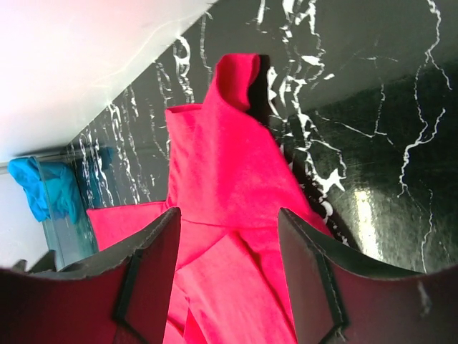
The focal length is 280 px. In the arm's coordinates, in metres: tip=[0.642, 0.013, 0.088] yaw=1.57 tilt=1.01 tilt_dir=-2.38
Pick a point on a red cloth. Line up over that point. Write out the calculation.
Red cloth: pixel (231, 178)
Where the gripper would land: (298, 190)
Gap right in the picture ≈ -0.069 m
Gap up in the picture ≈ -0.004 m
Picture right, in the arm's axes = (cos(yaw), sin(yaw)) = (cos(1.57), sin(1.57)) = (0.001, 1.000)
Picture up, in the arm's axes = (-sin(yaw), cos(yaw)) = (-1.000, 0.001)
Move = gap right × picture right + gap up × picture up = -0.069 × (0.001, 1.000) + (-0.004) × (-1.000, 0.001) = (0.004, -0.069) m
Target = tip + move = (0.642, 0.013) + (0.004, -0.069) = (0.646, -0.056) m
Length of the move = √(0.004² + (-0.069)²) = 0.069 m
Lined up to begin with (within 0.02 m)? 0.069 ≥ 0.02, so no
